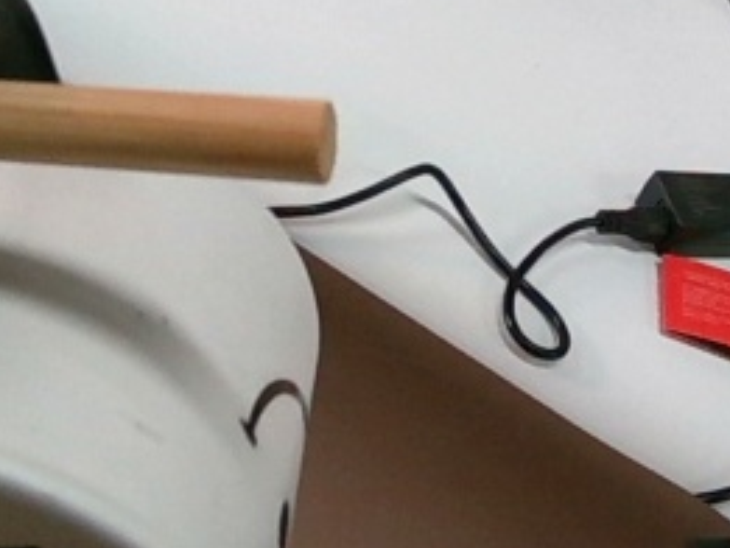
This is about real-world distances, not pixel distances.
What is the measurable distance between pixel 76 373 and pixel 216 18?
54.2 centimetres

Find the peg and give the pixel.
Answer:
(124, 127)

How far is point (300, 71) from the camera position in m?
0.64

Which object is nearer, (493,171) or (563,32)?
(493,171)

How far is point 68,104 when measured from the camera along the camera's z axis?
0.13 metres

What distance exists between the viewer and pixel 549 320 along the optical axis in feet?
1.89

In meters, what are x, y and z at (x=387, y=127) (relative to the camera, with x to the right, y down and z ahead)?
(0.014, -0.087, 0.634)

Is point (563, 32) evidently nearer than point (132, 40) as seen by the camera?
No

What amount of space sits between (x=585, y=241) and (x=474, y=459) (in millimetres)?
175

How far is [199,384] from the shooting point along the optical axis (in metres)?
0.15

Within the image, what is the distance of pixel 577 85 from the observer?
0.71 meters

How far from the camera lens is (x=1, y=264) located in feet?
0.48

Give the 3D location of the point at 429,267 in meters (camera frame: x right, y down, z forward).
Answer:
(0.035, -0.005, 0.577)

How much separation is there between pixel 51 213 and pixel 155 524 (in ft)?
0.17

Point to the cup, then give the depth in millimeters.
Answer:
[71,429], 131 millimeters

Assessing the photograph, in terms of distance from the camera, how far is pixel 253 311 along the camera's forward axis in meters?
0.17

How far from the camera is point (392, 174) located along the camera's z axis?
0.59 meters

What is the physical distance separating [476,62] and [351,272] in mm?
210

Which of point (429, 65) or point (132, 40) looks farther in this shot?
point (429, 65)
